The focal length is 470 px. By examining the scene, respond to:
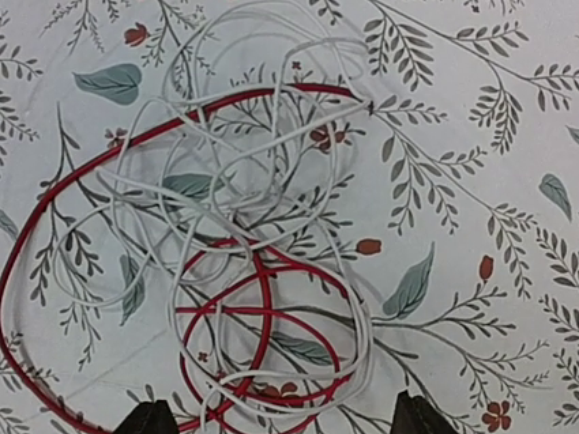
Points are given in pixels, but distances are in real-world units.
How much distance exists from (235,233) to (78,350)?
0.08m

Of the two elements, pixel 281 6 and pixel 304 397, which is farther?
pixel 281 6

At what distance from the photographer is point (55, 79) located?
186 mm

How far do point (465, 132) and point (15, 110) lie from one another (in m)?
0.20

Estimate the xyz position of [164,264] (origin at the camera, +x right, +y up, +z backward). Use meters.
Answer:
(-0.049, -0.019, -0.176)

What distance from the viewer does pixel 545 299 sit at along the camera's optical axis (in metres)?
0.18

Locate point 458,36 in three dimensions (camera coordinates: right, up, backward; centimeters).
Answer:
(7.8, 8.1, -19.0)

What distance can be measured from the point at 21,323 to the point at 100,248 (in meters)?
0.05

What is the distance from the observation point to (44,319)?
17.3 centimetres

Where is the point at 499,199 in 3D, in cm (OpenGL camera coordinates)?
(8.8, 0.6, -18.1)

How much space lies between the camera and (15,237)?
177 millimetres

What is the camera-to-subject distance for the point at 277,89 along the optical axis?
0.610ft

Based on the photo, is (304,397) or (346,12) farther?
(346,12)

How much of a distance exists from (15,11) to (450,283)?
0.24m

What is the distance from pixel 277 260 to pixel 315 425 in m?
0.07

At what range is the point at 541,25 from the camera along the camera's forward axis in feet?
0.63

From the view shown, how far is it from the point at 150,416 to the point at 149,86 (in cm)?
14.1

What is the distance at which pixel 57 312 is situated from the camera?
17.3cm

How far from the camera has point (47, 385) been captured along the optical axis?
0.17 meters

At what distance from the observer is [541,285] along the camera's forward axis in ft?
0.58
